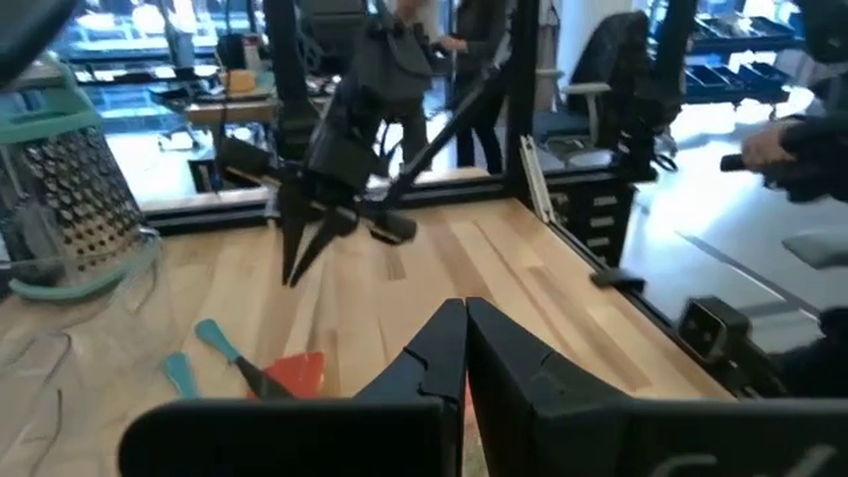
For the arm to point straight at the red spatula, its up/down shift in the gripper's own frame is eighteen centimetres down.
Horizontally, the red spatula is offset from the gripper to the left.
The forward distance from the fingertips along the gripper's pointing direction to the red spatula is twenty-one centimetres.
